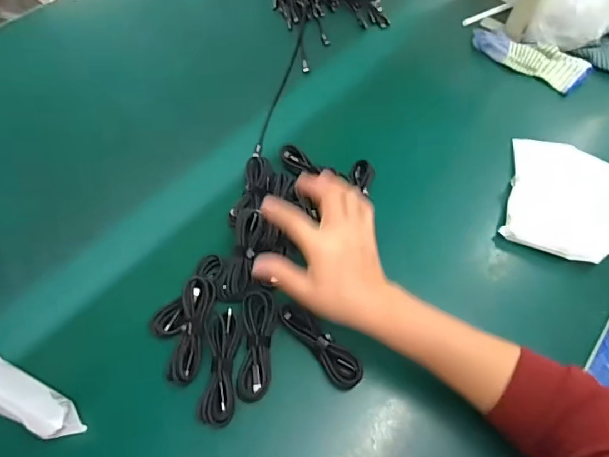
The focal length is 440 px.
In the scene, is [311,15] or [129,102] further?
[311,15]

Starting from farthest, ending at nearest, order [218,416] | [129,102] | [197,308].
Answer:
1. [129,102]
2. [197,308]
3. [218,416]

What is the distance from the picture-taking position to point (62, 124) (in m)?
0.652

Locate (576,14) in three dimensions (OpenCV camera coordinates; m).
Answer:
(0.428, -0.336, 0.694)

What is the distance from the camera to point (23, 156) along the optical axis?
0.623 metres

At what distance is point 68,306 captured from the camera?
0.510 m

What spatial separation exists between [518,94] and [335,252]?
0.501 metres

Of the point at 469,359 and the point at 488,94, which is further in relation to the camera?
the point at 488,94

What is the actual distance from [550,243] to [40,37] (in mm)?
844

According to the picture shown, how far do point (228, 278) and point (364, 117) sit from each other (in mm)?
366

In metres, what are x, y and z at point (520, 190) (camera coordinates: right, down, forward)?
(0.286, -0.050, 0.583)

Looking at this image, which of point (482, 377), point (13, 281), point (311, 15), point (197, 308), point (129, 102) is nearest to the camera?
point (482, 377)

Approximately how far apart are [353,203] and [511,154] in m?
0.332

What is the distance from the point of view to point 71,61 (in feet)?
2.325

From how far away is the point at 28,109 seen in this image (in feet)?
2.158

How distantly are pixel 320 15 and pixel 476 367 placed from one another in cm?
66.1

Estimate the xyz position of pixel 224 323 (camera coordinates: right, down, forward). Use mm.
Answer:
(-86, 101, 465)

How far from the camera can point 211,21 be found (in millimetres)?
781

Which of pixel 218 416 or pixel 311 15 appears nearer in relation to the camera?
pixel 218 416

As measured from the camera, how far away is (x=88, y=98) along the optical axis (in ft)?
2.228

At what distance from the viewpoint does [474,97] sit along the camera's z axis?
0.725 meters

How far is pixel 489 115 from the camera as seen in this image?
71.5 cm

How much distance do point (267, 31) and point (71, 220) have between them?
1.499 ft
